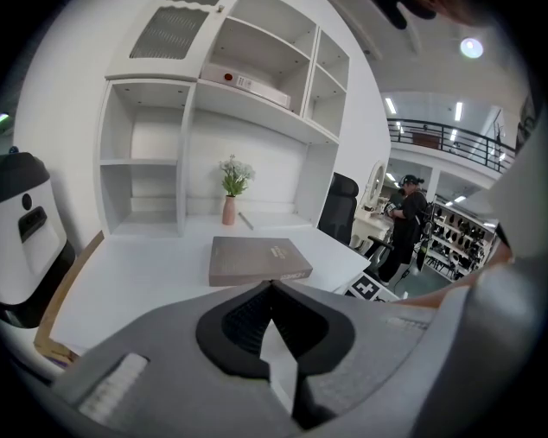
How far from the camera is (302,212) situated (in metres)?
0.895

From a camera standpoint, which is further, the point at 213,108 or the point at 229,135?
the point at 229,135

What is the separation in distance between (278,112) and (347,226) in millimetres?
1117

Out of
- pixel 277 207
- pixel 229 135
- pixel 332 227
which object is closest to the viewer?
pixel 229 135

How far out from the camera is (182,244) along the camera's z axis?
1.227ft

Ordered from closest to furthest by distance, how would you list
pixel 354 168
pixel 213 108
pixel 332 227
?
1. pixel 213 108
2. pixel 332 227
3. pixel 354 168

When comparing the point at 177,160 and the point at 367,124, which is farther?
the point at 367,124

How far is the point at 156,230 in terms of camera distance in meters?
0.393

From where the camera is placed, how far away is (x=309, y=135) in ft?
2.010

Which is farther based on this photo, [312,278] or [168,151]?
[168,151]

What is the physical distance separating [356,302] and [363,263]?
0.573 metres

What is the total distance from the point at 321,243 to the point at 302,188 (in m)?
0.428

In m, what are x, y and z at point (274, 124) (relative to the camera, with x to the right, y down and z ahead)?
(0.002, -0.474, 0.569)

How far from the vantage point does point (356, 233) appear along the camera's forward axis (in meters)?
1.560

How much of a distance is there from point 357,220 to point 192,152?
6.009ft

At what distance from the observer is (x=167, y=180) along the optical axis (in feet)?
1.650

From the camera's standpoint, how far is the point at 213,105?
40.7 centimetres

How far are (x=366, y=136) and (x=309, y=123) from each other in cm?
121.5

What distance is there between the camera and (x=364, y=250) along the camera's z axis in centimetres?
192.7

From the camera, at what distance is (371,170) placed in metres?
1.481

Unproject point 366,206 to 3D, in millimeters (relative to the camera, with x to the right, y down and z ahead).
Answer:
(1279, -175, 1574)

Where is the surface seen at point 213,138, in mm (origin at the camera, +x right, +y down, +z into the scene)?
(-292, -386, 533)

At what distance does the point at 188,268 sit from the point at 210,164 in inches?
19.55
